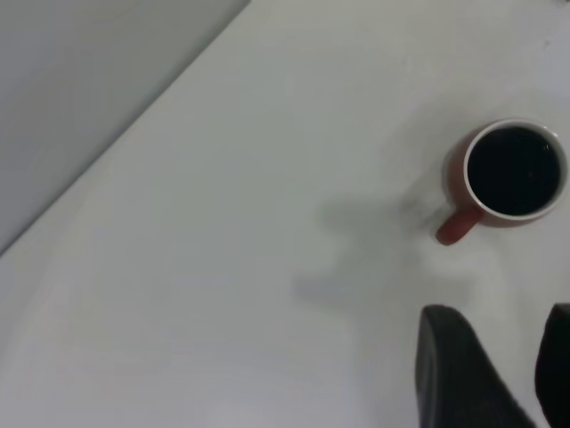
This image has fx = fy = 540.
<question>Need depth of the spot at pixel x=271, y=250 from the camera. [inches]</question>
<answer>22.5</answer>
<question>Need depth of the spot at pixel x=326, y=202 from the camera. [inches]</question>
<answer>22.0</answer>
<question>Need depth of the cup @ x=457, y=169 from the camera. [inches]</question>
<answer>19.1</answer>
<question>Need depth of the spot at pixel x=182, y=89 from the camera. [inches]</question>
<answer>23.4</answer>
<question>Need depth of the spot at pixel x=166, y=266 from the camera. [inches]</question>
<answer>23.4</answer>
<question>Need depth of the spot at pixel x=175, y=46 from the camera. [inches]</question>
<answer>21.8</answer>
